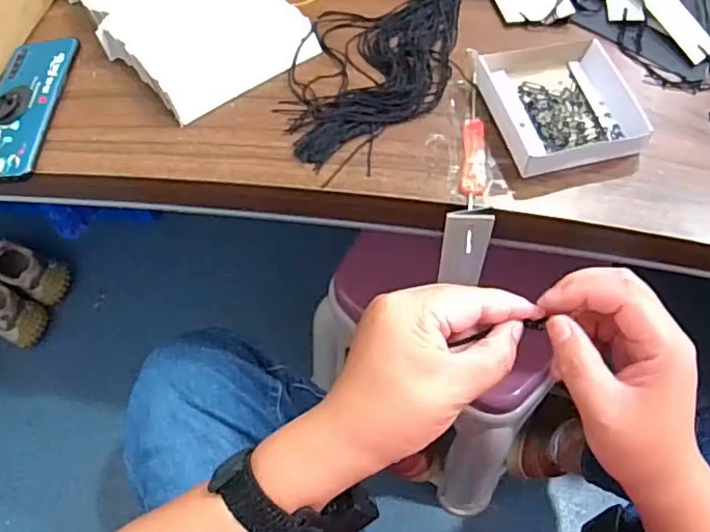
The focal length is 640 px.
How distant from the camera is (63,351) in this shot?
1199 millimetres

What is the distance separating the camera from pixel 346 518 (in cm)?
34.3

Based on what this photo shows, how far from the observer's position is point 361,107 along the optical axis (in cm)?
47.0

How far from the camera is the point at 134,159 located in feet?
1.54

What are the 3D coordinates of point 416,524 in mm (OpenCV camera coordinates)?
(110, 439, 1034)

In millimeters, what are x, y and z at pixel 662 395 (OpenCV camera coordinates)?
(150, 60, 282)

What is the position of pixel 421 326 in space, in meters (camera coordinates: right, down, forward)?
(0.030, 0.027, 0.294)

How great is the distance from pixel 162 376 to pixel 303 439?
11.12 inches

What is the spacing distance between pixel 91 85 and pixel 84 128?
0.05m

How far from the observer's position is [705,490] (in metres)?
0.29

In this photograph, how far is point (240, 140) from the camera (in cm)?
46.9

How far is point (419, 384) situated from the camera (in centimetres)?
29.4

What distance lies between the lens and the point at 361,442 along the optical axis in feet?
0.97

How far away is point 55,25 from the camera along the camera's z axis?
1.813ft
